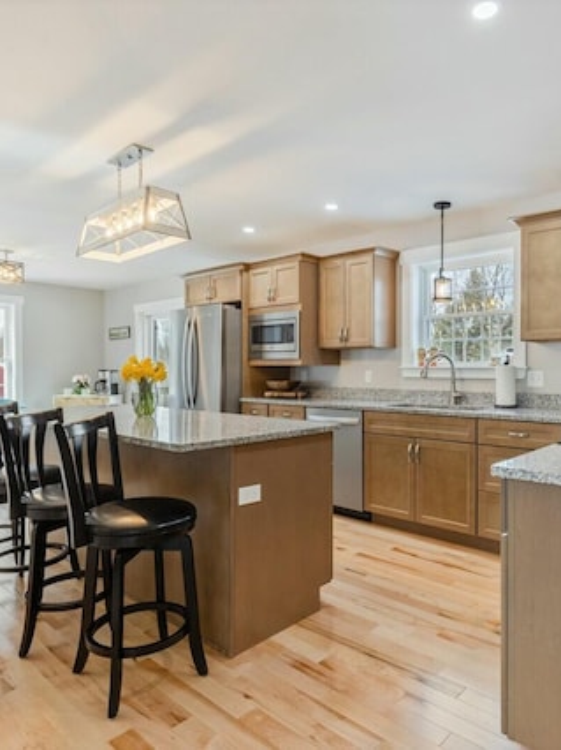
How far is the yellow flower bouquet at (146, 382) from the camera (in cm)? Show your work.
Edges: (143, 356), (143, 417)
Actual span ≈ 35.4 cm
Span in pixels = 417 - 356 = 61 px
Focal length ≈ 530 px
Distance = focal length × actual span / span in pixels = 530 × 35.4 / 61 = 307.6 cm
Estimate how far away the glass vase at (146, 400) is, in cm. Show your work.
Edges: (144, 378), (144, 417)
Actual span ≈ 22.6 cm
Span in pixels = 417 - 378 = 39 px
Distance = focal length × actual span / span in pixels = 530 × 22.6 / 39 = 307.1 cm
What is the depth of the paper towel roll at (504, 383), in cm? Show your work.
Edges: (505, 364), (505, 408)
Actual span ≈ 31.7 cm
Span in pixels = 408 - 364 = 44 px
Distance = focal length × actual span / span in pixels = 530 × 31.7 / 44 = 381.8 cm
